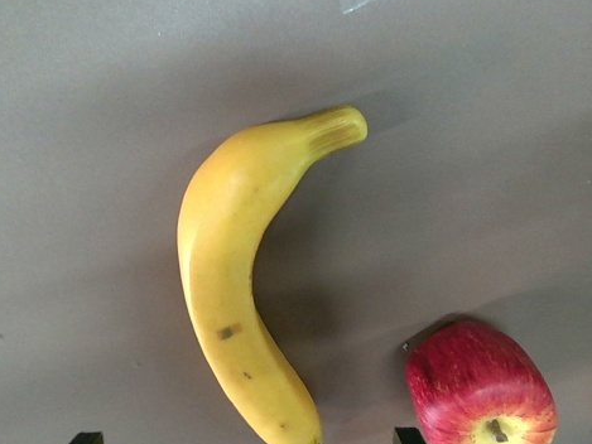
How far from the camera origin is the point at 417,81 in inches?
8.67

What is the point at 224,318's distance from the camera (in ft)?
0.711

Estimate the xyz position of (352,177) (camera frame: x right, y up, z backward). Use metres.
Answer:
(0.027, 0.021, -0.235)

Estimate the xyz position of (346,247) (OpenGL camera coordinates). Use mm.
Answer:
(25, -13, -249)

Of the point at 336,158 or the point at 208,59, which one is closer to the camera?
the point at 208,59

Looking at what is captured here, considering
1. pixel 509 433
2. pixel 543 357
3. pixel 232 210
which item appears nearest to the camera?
pixel 232 210

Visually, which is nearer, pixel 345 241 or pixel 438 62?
pixel 438 62

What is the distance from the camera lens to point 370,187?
237 millimetres

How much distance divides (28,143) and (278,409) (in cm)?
17.1

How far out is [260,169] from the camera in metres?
0.201

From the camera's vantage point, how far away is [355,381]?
28.3cm

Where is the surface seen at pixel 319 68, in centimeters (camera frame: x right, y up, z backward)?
(1.0, 6.6, -21.5)

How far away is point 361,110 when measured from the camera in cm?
22.3

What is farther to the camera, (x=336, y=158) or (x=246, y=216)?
(x=336, y=158)

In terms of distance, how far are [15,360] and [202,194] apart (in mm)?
156

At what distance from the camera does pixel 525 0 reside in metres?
0.211

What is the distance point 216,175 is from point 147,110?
4.6 cm

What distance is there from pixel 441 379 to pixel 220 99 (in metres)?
0.166

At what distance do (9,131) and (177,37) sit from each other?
0.283 feet

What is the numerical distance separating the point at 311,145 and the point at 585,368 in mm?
222

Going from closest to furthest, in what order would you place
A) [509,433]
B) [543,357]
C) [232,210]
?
[232,210] → [509,433] → [543,357]

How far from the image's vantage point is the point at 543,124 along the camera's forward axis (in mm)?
231

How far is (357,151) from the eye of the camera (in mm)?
230
